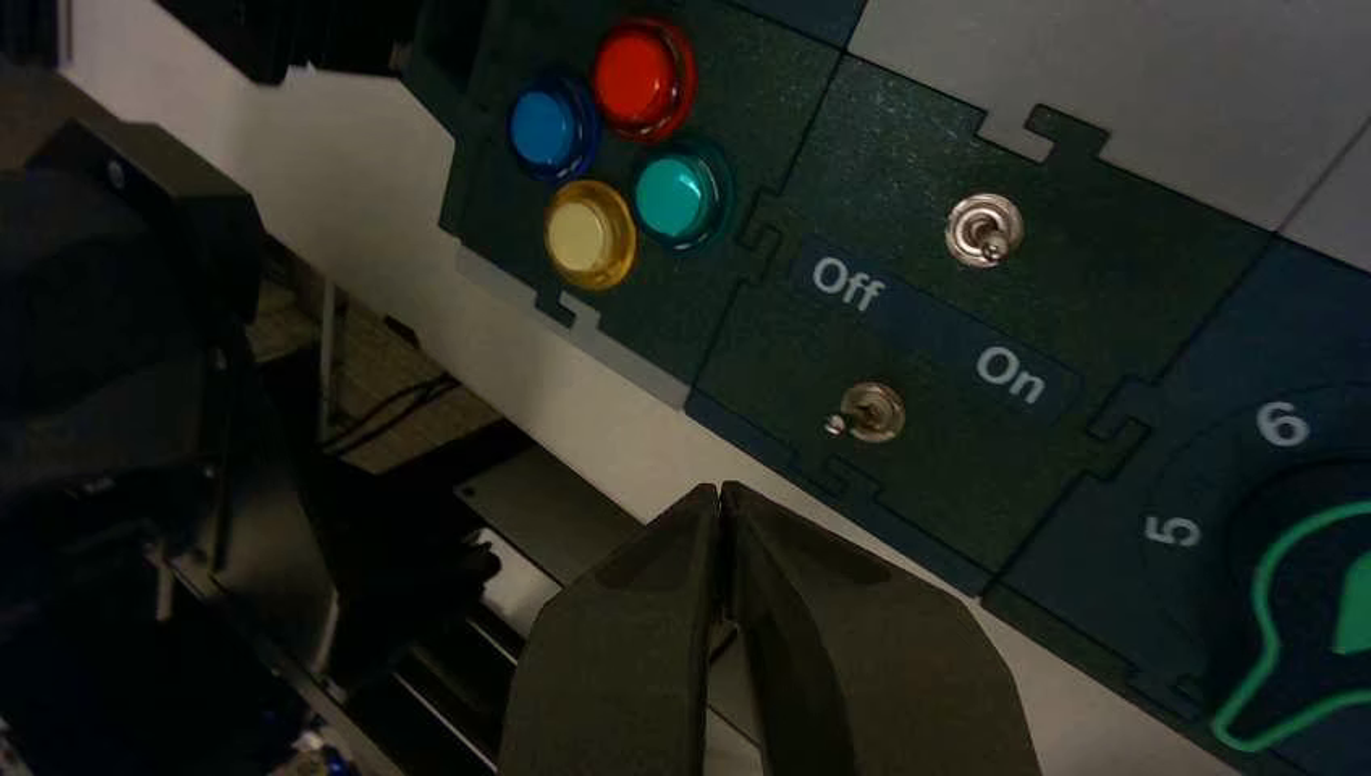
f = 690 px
[request] Give the depth of the top switch located at (983,230) relative to the camera. I need it in cm.
[reply] 16.3 cm
[request] How much jaw opening does the bottom switch located at (870,414) require? I need it in cm.
[reply] 1.7 cm
[request] Give me the range from the camera to the bottom switch located at (870,414). I need it in cm.
[reply] 18.6 cm
